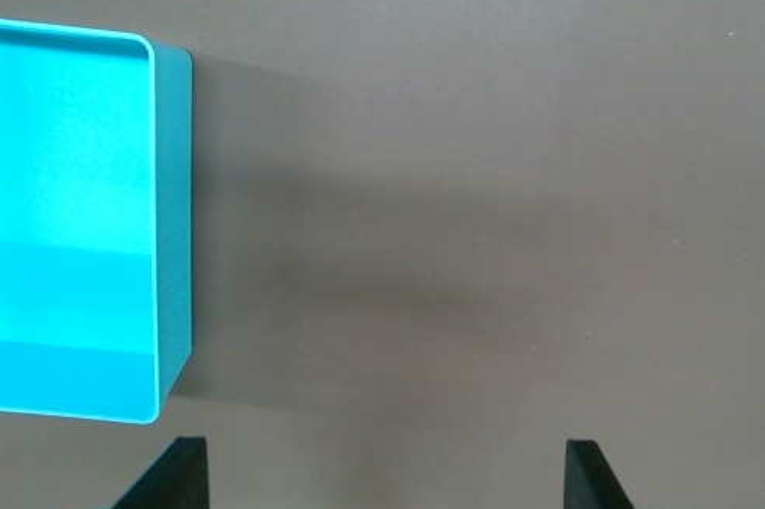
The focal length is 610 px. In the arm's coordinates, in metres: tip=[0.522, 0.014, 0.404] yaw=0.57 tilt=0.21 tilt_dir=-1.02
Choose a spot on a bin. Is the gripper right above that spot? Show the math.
Bin: at (175, 234)
Going straight down, the gripper lands at: (417, 161)
Offset right in the image ≈ -0.210 m
Offset up in the image ≈ -0.050 m
Image right, in the arm's axes = (cos(yaw), sin(yaw)) = (cos(0.57), sin(0.57)) = (0.842, 0.540)
Image up, in the arm's axes = (-sin(yaw), cos(yaw)) = (-0.540, 0.842)
Move = offset right × image right + offset up × image up = -0.210 × (0.842, 0.540) + (-0.050) × (-0.540, 0.842) = (-0.150, -0.155) m
New position = tip + move = (0.522, 0.014) + (-0.150, -0.155) = (0.372, -0.141) m
Distance to move = √((-0.150)² + (-0.155)²) = 0.216 m
Lined up (within 0.02 m)? 0.216 ≥ 0.02, so no
